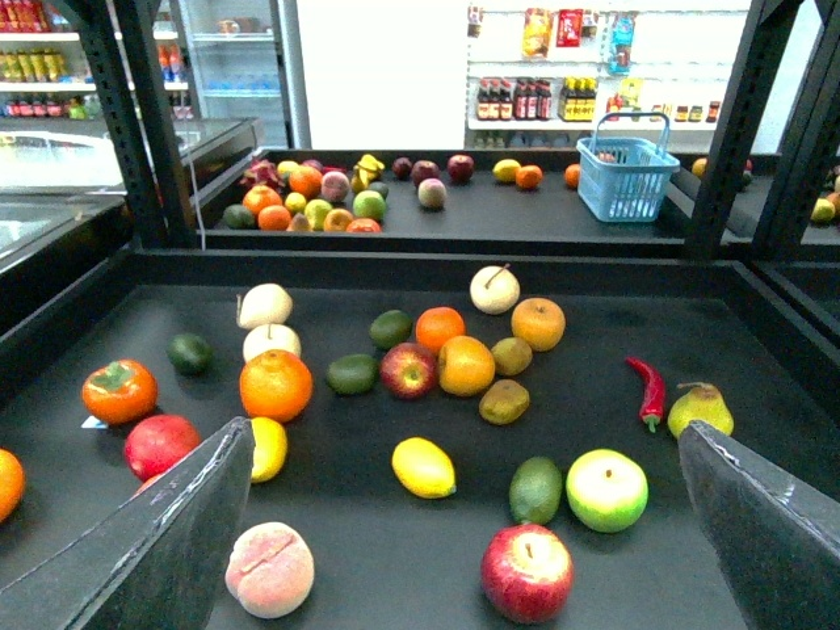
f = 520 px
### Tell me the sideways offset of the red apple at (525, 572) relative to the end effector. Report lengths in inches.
right by 3.4 in

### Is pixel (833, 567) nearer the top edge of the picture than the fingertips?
no

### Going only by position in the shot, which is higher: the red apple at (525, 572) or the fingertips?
the fingertips

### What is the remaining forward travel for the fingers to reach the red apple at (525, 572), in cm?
approximately 21.4 cm

